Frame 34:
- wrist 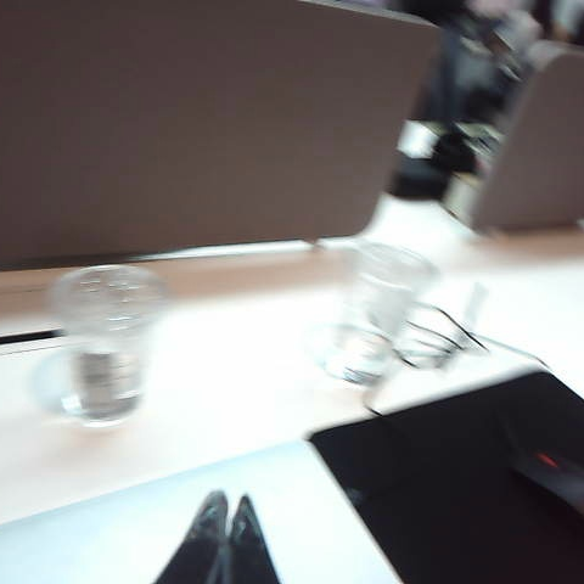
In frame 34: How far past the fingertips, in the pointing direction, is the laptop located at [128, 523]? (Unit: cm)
20.8
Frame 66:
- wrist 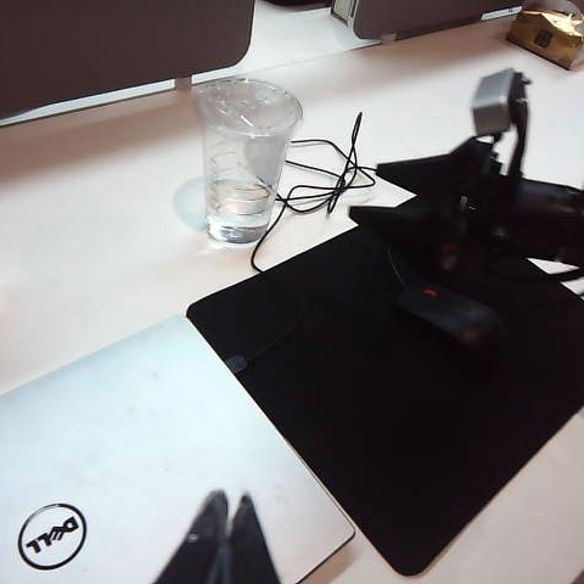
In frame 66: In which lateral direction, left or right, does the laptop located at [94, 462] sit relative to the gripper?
left
